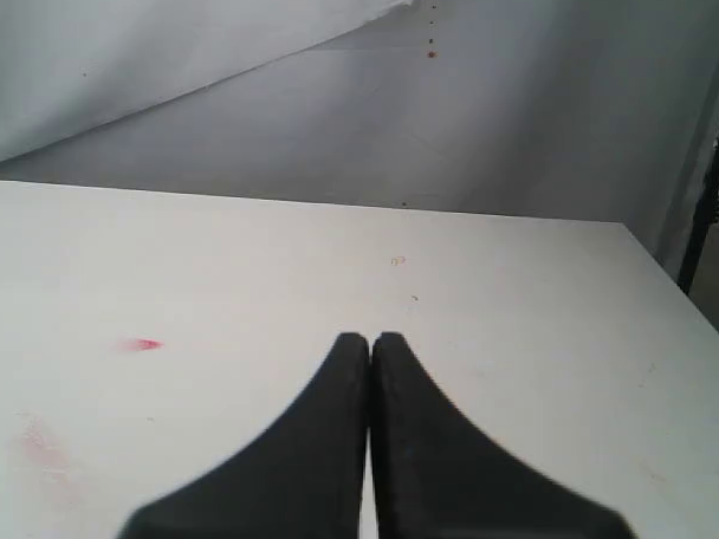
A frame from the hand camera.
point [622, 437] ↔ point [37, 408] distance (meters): 0.375
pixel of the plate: no plate in view
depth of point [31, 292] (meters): 0.477
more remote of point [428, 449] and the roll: not in view
